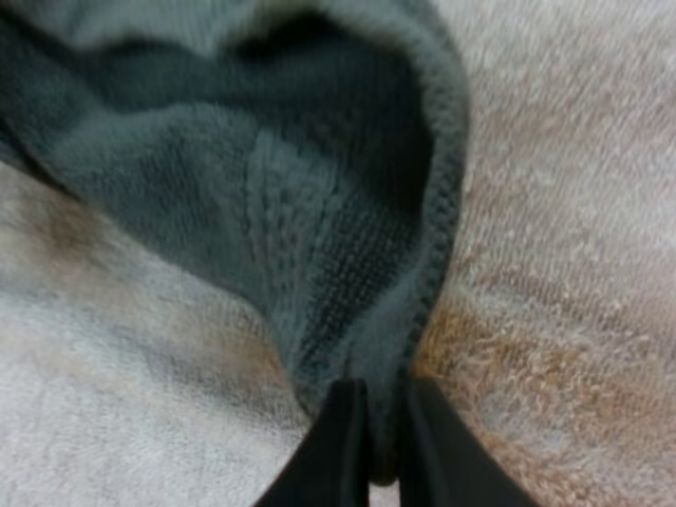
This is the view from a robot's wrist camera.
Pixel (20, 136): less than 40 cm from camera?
Yes.

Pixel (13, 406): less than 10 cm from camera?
No.

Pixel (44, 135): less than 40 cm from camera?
Yes.

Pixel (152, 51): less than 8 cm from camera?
No.

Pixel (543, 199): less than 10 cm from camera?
No.

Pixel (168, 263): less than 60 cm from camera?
Yes.

